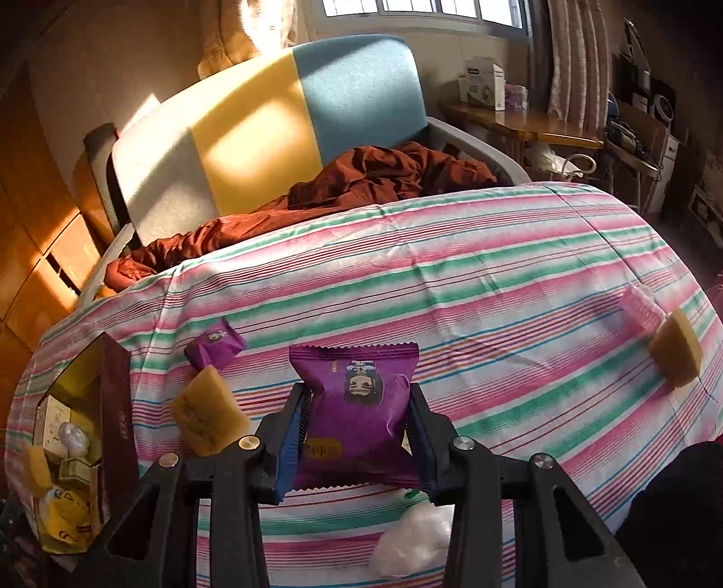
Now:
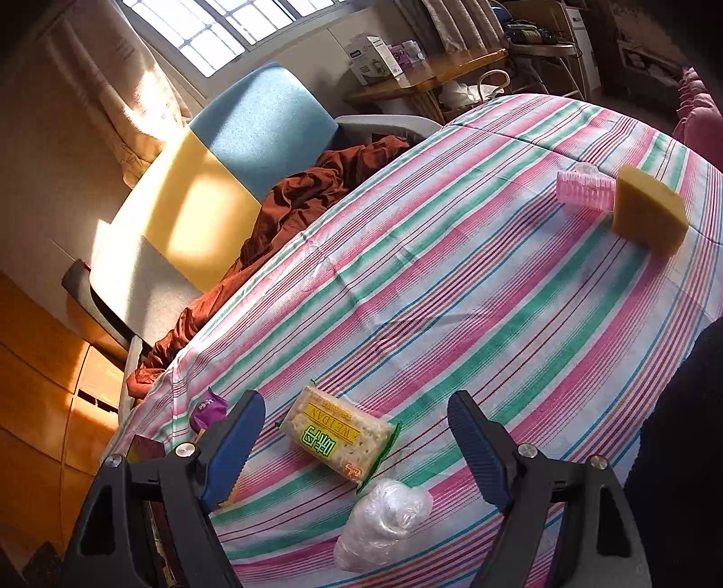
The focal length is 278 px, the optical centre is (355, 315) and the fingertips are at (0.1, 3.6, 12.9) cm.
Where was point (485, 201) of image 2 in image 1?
[564, 272]
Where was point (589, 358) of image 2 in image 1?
[609, 436]
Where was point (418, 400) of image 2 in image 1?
[479, 421]
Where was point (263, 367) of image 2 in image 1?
[303, 322]
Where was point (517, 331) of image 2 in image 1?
[569, 393]
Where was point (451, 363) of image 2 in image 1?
[514, 398]
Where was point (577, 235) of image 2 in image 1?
[624, 339]
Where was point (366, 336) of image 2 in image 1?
[440, 341]
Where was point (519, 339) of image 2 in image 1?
[569, 400]
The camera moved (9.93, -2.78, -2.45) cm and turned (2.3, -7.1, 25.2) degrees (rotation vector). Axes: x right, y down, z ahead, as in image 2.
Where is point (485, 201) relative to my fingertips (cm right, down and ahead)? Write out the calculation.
Same point in image 1: (564, 272)
Lens distortion: too large to triangulate
Depth by eye ~ 26.3 cm
Right of the camera ~ 14.2 cm
Down from the camera ~ -12.6 cm
From the fingertips = (right, down, depth) - fingertips = (14.2, -12.6, 26.3) - (0.1, 3.6, 12.9) = (14.1, -16.2, 13.4) cm
Would closing now pinch that exact spot? no
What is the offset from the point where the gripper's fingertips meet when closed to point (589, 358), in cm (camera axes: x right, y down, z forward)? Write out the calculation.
Same point in image 1: (609, 436)
Lens distortion: too large to triangulate
Depth by eye ~ 13.7 cm
Right of the camera ~ 15.8 cm
Down from the camera ~ 2.9 cm
From the fingertips = (right, down, depth) - fingertips = (15.8, 2.9, 13.7) - (0.1, 3.6, 12.9) = (15.7, -0.7, 0.8) cm
Would closing now pinch that exact spot? no
